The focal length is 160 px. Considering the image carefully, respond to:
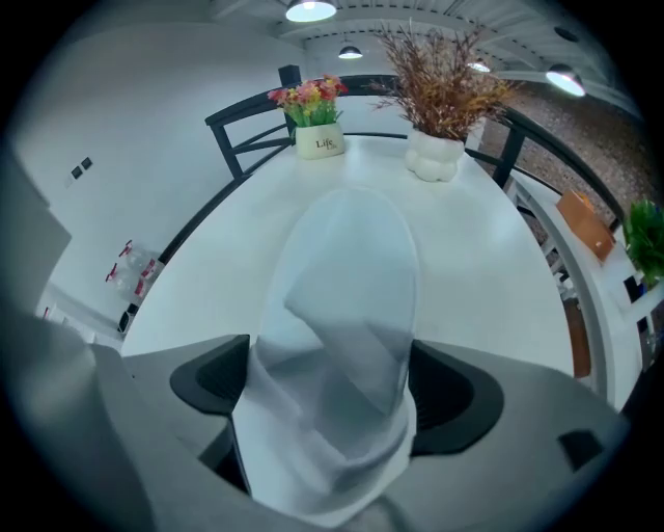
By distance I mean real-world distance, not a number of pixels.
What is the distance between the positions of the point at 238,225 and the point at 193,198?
2364 mm

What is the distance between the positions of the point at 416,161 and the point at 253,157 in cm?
283.1

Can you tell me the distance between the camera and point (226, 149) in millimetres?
712

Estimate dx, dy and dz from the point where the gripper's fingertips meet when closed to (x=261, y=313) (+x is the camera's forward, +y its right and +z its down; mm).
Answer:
(27, -55, -7)

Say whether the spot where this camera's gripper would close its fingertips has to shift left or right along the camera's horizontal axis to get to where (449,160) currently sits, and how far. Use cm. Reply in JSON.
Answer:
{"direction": "right", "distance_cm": 22.0}

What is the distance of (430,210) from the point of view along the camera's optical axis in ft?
0.67

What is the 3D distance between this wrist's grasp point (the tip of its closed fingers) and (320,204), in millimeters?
131

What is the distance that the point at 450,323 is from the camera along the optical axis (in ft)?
0.38

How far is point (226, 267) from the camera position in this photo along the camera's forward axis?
18.0 centimetres

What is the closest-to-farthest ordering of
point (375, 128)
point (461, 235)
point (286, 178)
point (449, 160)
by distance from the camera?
1. point (461, 235)
2. point (449, 160)
3. point (286, 178)
4. point (375, 128)

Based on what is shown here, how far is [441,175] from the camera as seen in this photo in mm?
236

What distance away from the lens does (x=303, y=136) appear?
32.1 centimetres

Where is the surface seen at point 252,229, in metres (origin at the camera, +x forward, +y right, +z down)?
(0.218, -0.115, -0.050)

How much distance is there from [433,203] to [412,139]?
0.14m

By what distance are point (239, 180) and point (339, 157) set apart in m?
0.88

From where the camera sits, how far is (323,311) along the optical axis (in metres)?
0.11

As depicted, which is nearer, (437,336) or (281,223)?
(437,336)

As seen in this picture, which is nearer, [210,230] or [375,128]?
[210,230]

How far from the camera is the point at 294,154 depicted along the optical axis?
16.04 inches

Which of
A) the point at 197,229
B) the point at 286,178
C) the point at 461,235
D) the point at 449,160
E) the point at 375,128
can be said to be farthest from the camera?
the point at 375,128

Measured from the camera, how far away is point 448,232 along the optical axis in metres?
0.18

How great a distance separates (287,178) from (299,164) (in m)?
0.07

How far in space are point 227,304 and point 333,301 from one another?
0.12 m

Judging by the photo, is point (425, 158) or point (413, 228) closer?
point (413, 228)

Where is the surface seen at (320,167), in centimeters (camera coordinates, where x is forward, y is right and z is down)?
(31.8, -2.2, -21.2)

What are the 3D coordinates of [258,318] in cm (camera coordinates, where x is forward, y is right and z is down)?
(13.4, -6.6, 5.2)
